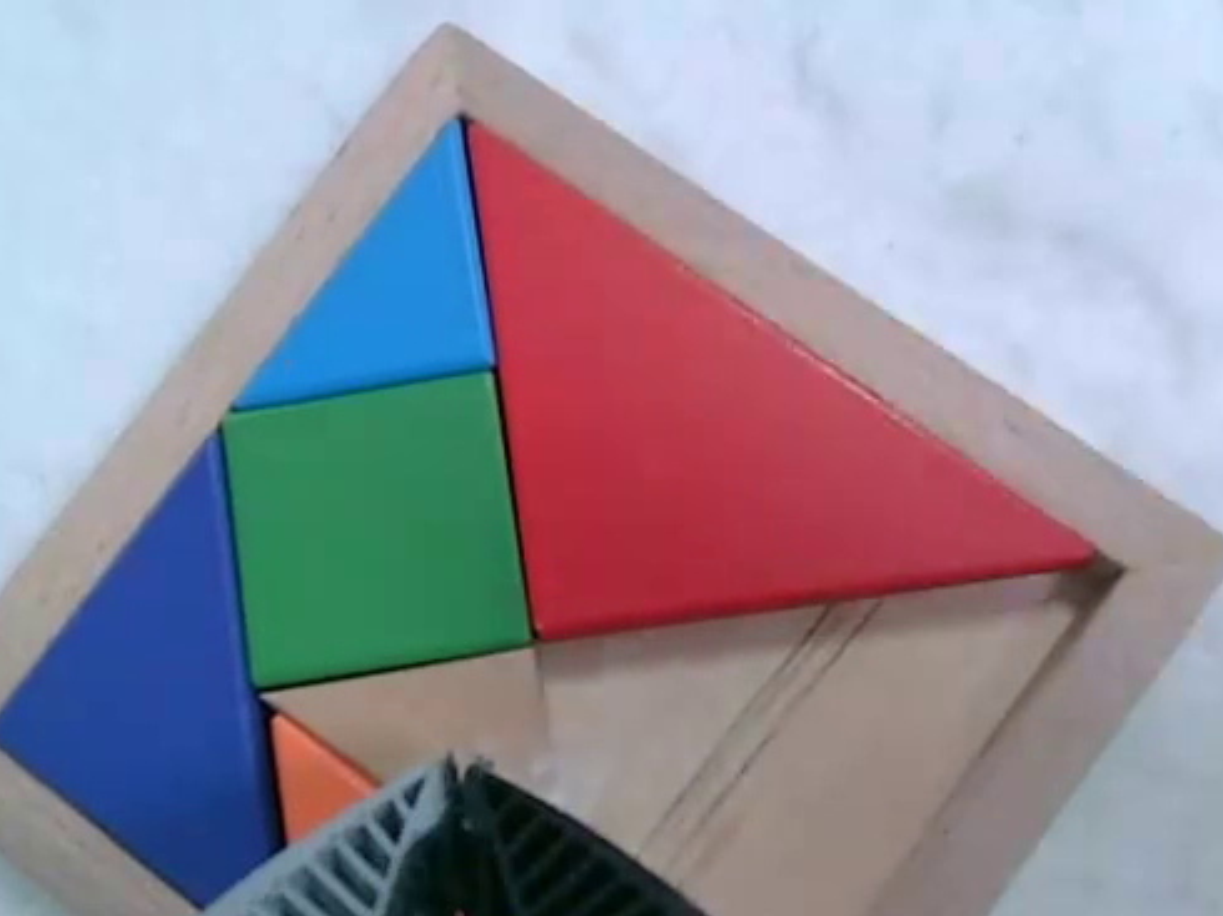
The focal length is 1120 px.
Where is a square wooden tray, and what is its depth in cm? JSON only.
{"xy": [1124, 625], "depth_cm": 13.8}
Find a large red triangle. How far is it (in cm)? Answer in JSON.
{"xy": [725, 428], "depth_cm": 14.0}
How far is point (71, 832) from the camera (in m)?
0.140
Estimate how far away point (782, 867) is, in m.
0.140
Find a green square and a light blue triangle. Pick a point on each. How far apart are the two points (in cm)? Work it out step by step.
Green square: at (380, 525), depth: about 14.1 cm
Light blue triangle: at (385, 288), depth: about 14.4 cm
Gap across the image: about 3.0 cm
Depth gap = 14.4 - 14.1 = 0.3 cm
Distance = sqrt(gap across the image^2 + depth gap^2) = sqrt(3.0^2 + 0.3^2) = 3.0 cm
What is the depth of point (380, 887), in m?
0.105
